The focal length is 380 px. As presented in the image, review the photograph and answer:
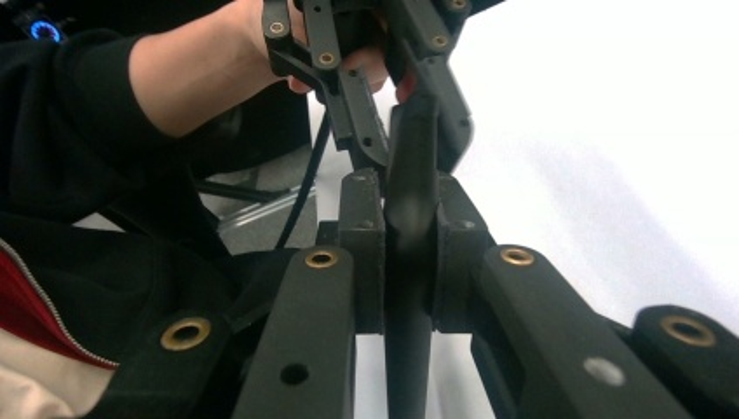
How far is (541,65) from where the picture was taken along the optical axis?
1.189ft

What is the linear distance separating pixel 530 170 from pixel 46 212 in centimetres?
40.5

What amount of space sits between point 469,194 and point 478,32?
9.63 inches

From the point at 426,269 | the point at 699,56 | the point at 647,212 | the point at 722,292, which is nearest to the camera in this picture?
the point at 426,269

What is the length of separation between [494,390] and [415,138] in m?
0.06

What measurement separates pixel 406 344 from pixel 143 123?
0.33 m

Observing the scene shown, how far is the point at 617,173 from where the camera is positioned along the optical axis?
0.857 ft

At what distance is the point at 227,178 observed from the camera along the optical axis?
158.5 centimetres

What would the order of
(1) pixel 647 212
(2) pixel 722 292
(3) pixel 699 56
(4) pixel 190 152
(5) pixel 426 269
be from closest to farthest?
1. (5) pixel 426 269
2. (2) pixel 722 292
3. (1) pixel 647 212
4. (3) pixel 699 56
5. (4) pixel 190 152

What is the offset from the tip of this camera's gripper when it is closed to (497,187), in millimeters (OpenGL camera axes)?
(91, 23, -182)

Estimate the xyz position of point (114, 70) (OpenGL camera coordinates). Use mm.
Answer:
(-213, 116, -315)

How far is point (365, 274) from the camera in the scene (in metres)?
0.08

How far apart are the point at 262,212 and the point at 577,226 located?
126.3 centimetres

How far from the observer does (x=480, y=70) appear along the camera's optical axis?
39.4 cm

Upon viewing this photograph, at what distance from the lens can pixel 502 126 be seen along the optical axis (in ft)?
1.09

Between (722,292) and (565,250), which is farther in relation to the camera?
(565,250)

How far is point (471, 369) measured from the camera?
8.72 inches

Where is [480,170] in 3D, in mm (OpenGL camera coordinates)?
(92, 32, -312)

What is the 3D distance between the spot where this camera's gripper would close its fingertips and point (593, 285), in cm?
17.2

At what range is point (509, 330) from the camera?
6.1 centimetres

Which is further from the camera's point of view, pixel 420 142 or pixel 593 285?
pixel 593 285

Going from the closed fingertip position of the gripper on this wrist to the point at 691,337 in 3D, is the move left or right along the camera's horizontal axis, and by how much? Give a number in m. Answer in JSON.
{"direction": "right", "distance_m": 0.041}

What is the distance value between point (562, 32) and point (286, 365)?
0.44m

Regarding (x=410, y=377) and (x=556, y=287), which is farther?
(x=410, y=377)

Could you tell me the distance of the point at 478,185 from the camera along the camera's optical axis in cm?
30.2

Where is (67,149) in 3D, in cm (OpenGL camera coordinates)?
(-26.3, 5.2, -32.7)

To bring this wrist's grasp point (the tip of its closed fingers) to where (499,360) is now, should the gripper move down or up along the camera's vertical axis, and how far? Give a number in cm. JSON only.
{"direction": "down", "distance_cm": 2.0}
